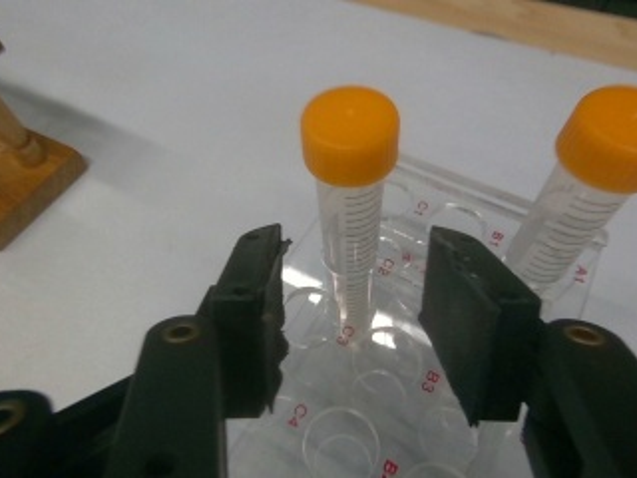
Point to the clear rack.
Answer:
(448, 214)

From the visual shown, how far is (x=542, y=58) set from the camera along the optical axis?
28.6cm

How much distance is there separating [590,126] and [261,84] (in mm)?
238

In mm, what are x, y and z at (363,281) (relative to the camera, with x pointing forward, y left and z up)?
(124, -13, -12)

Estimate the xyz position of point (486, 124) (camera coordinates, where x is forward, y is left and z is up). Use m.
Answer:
(0.256, -0.099, 0.067)

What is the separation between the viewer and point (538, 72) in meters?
0.279

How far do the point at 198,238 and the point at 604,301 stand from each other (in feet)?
0.629

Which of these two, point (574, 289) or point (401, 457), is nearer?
point (401, 457)

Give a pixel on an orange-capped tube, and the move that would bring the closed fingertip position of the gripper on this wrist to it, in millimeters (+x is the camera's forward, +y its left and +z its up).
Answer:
(351, 204), offset (-14, 0, 14)

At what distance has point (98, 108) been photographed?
28.6 centimetres

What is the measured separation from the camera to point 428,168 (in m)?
0.239

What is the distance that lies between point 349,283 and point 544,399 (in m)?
0.064

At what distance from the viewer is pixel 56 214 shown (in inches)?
9.31

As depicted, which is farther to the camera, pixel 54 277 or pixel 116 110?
pixel 116 110

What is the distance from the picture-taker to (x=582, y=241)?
0.347 feet

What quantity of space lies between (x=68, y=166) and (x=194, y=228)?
86mm

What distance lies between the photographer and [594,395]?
0.179 ft

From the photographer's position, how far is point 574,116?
0.089 metres

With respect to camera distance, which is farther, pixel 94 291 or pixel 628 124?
pixel 94 291
